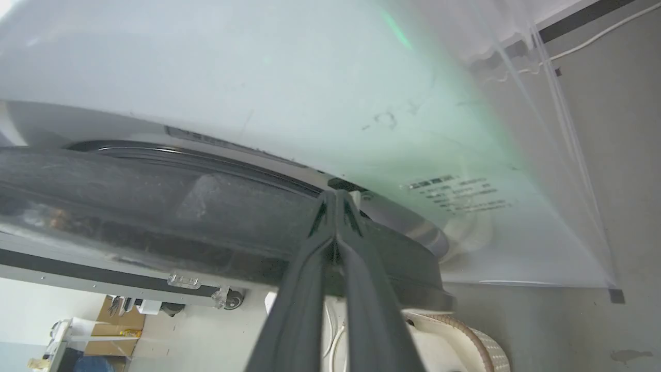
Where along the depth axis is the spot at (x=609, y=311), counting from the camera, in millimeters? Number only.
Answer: 362
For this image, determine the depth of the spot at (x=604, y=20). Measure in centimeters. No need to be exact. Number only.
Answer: 50
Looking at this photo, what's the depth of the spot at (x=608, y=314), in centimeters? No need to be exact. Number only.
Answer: 36
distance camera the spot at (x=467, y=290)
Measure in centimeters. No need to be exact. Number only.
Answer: 52
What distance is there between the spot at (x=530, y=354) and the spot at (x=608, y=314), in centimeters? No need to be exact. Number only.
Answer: 14
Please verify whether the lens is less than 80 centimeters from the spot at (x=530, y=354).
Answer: yes
